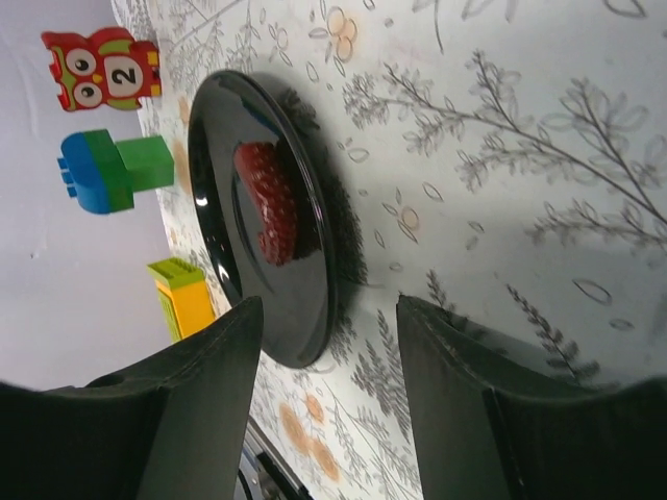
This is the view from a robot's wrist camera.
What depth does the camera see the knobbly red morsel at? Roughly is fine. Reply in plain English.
Somewhere near 0.18 m.
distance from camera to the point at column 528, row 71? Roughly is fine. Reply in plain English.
Around 0.09 m.
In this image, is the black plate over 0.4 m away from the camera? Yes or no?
no
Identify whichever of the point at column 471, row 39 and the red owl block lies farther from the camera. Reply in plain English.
I'd go with the red owl block.
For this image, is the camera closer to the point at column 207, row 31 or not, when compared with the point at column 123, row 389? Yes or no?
no
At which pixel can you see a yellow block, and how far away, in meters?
column 188, row 297, 0.37 m
